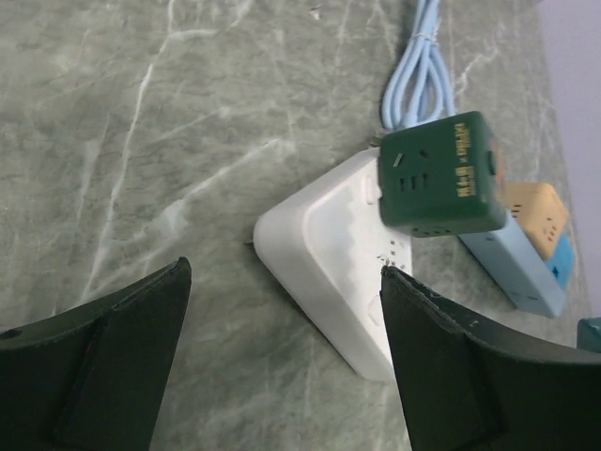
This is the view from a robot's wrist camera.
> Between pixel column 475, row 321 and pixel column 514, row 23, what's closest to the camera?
pixel column 475, row 321
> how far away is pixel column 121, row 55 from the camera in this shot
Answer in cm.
16.8cm
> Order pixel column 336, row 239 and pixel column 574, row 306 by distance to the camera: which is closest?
pixel column 336, row 239
